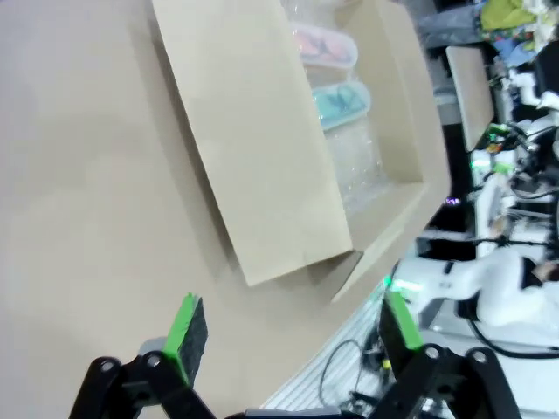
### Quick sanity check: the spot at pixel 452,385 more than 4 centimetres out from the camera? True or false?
true

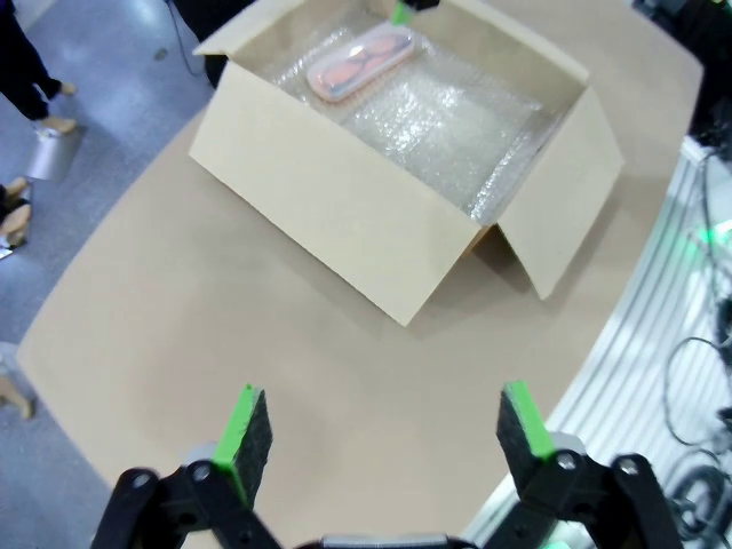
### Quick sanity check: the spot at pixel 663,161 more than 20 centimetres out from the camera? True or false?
true

